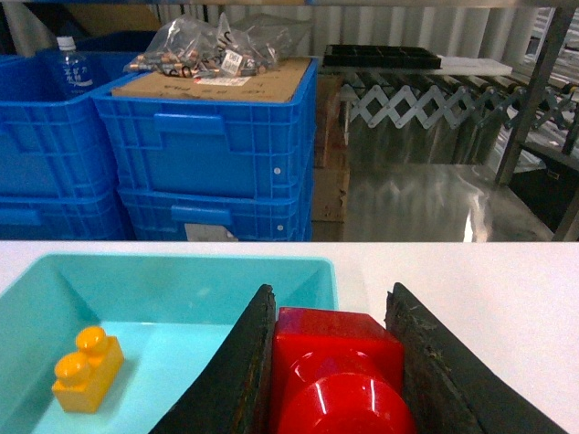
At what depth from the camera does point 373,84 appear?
55.41 inches

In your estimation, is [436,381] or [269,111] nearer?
[436,381]

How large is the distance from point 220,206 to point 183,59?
1.052 ft

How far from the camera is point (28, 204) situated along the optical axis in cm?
61.2

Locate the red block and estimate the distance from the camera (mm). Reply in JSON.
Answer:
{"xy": [339, 382], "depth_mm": 69}

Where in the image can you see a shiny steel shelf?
[426, 201]

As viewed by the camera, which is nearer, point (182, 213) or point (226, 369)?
point (226, 369)

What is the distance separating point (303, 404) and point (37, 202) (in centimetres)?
68.5

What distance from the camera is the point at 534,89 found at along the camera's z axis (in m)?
1.14

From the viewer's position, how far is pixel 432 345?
0.241ft

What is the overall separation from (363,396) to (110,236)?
680mm

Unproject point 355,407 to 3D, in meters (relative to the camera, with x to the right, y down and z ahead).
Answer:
(0.012, 0.035, 0.066)

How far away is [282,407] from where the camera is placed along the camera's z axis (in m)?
0.07

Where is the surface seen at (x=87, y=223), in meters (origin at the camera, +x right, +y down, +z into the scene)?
(-0.347, 0.011, 0.631)

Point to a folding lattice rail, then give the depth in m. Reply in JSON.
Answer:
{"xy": [435, 100], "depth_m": 1.409}

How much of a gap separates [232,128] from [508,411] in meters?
0.53

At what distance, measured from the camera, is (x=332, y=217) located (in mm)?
1102

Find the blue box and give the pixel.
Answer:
[180, 303]

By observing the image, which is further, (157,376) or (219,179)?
(219,179)

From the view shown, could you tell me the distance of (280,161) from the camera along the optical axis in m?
0.58

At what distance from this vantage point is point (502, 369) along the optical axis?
0.40m
